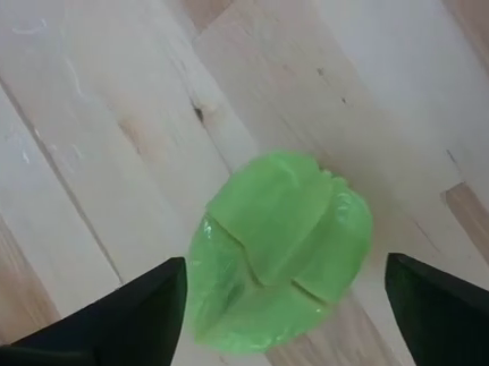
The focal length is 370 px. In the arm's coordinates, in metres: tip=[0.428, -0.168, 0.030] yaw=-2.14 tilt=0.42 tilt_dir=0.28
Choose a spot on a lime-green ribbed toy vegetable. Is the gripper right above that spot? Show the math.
Lime-green ribbed toy vegetable: at (280, 244)
Going straight down, the gripper lands at: (286, 269)
Offset right in the image ≈ -0.002 m
Offset up in the image ≈ 0.007 m
Image right, in the arm's axes = (cos(yaw), sin(yaw)) = (cos(-2.14), sin(-2.14)) = (-0.539, -0.842)
Image up, in the arm's axes = (-sin(yaw), cos(yaw)) = (0.842, -0.539)
Move = offset right × image right + offset up × image up = -0.002 × (-0.539, -0.842) + 0.007 × (0.842, -0.539) = (0.007, -0.002) m
Target = tip + move = (0.428, -0.168) + (0.007, -0.002) = (0.435, -0.170) m
Length of the move = √(0.007² + (-0.002)²) = 0.007 m
Lined up (within 0.02 m)? 0.007 < 0.02, so yes
